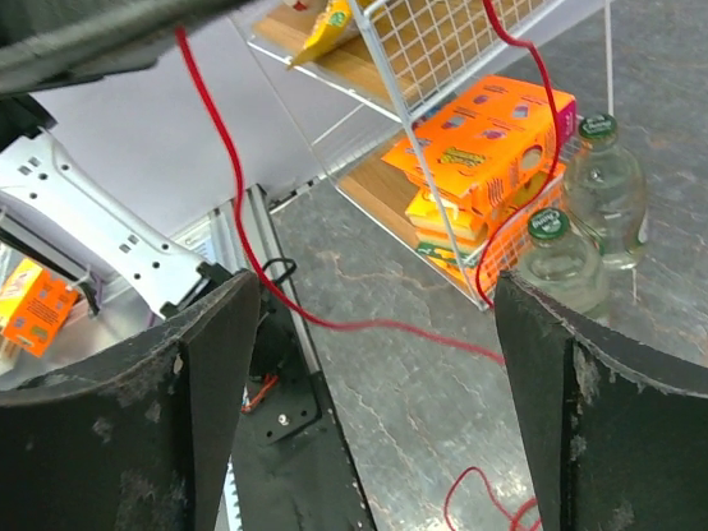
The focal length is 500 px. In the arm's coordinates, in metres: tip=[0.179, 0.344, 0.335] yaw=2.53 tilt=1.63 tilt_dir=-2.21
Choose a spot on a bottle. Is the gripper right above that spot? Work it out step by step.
Bottle: pixel (605, 180)
Where the gripper would land: (374, 286)
Gap right in the picture ≈ 0.115 m
Gap up in the picture ≈ 0.194 m
Picture right, in the arm's axes = (cos(yaw), sin(yaw)) = (cos(2.53), sin(2.53)) = (-0.819, 0.574)
Picture up, in the arm's axes = (-sin(yaw), cos(yaw)) = (-0.574, -0.819)
Move = gap right * picture right + gap up * picture up = 0.115 * (-0.819, 0.574) + 0.194 * (-0.574, -0.819) = (-0.206, -0.093) m
Target = tip + move = (0.179, 0.344) + (-0.206, -0.093) = (-0.027, 0.251) m
Distance to move = sqrt((-0.206)^2 + (-0.093)^2) = 0.226 m
Lined up (within 0.02 m)? 0.226 >= 0.02, so no
